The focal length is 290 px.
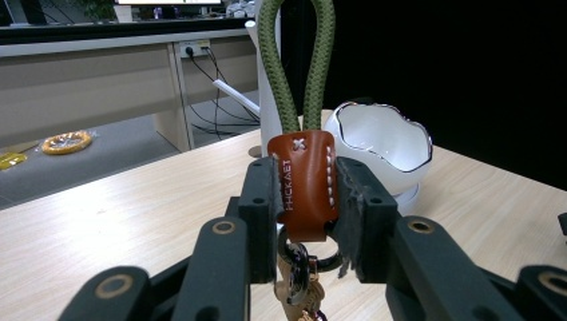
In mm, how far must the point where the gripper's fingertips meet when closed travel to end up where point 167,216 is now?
291

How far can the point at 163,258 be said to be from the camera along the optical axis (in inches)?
11.69

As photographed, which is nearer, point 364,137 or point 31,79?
point 364,137

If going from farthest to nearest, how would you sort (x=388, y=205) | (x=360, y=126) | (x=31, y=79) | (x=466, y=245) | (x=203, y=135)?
(x=203, y=135) > (x=31, y=79) > (x=360, y=126) > (x=466, y=245) > (x=388, y=205)

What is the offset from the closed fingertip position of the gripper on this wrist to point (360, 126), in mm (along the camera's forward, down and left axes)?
(283, -54, -95)

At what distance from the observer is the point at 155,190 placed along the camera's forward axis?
0.401 m

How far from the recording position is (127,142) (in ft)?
6.648

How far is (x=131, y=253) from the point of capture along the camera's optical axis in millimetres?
302

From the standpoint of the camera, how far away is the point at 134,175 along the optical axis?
435mm

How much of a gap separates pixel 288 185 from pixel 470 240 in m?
0.327

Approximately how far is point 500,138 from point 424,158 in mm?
449

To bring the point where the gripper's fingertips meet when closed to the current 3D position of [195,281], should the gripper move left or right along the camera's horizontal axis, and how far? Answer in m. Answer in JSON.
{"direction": "left", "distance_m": 0.026}

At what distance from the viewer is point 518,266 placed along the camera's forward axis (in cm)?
29.8

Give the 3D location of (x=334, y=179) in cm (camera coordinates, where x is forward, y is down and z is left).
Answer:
(9.7, 0.6, -1.7)

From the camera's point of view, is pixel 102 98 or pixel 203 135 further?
pixel 203 135

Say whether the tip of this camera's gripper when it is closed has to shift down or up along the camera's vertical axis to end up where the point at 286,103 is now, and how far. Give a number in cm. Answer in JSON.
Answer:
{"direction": "up", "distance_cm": 2.9}

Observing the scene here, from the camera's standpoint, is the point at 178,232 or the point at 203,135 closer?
the point at 178,232

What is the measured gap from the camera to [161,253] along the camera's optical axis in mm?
303

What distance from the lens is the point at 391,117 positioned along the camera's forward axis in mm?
393

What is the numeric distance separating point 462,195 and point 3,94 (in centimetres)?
157.9

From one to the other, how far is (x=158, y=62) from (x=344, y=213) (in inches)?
63.38

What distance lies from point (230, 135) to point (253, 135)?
5.307 ft

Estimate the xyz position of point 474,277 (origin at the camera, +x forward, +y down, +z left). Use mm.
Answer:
(54, 22, -36)

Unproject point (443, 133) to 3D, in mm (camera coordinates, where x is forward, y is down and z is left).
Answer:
(749, -72, -413)

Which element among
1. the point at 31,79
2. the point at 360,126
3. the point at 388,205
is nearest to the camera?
the point at 388,205

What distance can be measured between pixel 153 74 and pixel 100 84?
0.801ft

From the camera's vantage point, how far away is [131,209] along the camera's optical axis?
0.366 m
